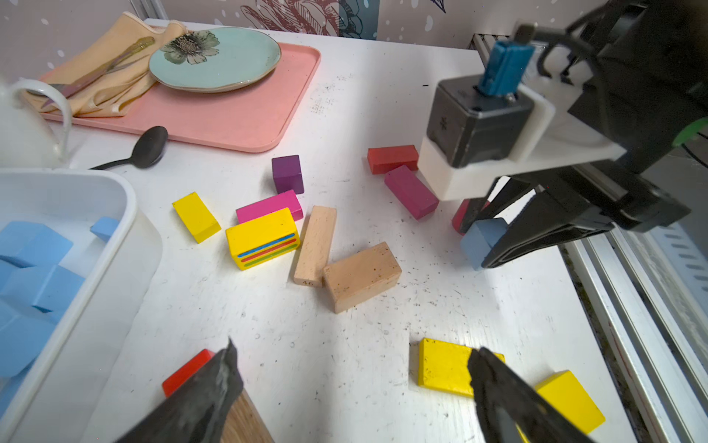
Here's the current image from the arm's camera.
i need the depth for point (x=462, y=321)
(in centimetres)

21.2 cm.

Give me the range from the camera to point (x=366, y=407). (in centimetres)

Around 17.7 cm.

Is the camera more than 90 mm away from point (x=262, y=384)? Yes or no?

Yes

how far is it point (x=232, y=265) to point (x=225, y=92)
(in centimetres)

Just about 28.0 cm.

